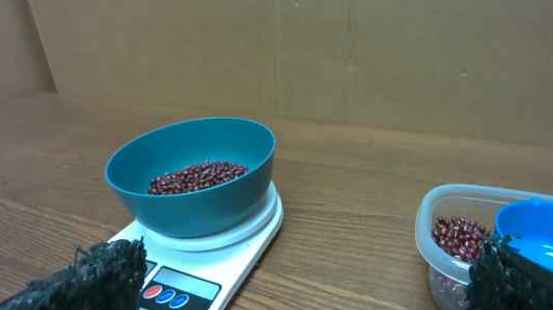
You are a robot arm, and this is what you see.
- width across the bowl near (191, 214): 136 mm.
